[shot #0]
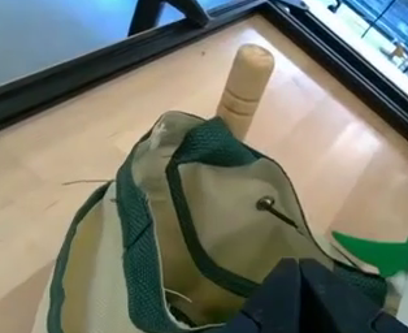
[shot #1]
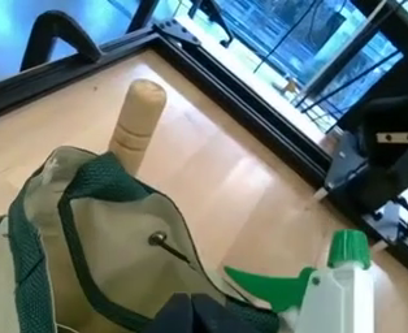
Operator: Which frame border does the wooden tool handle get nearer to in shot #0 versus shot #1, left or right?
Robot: Right
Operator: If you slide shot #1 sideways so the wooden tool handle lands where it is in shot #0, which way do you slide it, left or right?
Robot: Right
